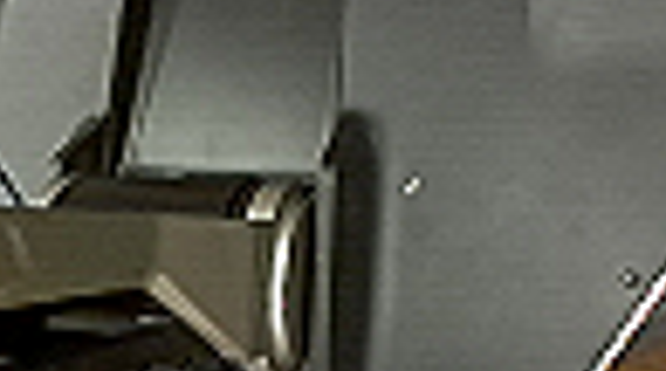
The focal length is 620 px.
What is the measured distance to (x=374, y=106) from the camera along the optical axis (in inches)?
16.81

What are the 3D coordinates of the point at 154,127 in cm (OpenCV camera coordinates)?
(-14.5, -4.7, 49.9)

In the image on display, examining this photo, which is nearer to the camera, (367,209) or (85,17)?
(367,209)

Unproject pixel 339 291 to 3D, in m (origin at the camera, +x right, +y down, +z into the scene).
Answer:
(0.004, 0.070, 0.405)

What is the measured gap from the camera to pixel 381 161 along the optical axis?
419mm

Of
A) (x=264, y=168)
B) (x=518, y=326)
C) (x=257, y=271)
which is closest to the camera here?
(x=257, y=271)

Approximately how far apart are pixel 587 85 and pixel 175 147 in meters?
0.30

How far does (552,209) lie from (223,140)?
0.800 feet

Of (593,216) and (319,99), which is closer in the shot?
(593,216)

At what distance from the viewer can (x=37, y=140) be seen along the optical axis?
492 mm

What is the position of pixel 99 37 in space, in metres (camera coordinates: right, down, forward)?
(-0.189, -0.120, 0.496)

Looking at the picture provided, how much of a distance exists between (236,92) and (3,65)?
0.21 m

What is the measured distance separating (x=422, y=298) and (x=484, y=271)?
0.139 feet

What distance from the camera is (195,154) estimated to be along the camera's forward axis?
48.3 centimetres

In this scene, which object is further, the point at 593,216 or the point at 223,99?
the point at 223,99

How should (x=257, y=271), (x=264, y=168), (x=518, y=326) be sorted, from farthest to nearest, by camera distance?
(x=264, y=168) → (x=518, y=326) → (x=257, y=271)

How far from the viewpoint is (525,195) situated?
40.0 cm

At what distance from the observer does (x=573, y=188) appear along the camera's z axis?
0.39m

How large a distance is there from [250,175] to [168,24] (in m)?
0.17

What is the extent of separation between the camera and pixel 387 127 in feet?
1.39

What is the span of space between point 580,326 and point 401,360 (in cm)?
10.9

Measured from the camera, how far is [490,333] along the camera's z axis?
0.39 metres

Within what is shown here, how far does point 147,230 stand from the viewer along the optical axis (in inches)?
10.34
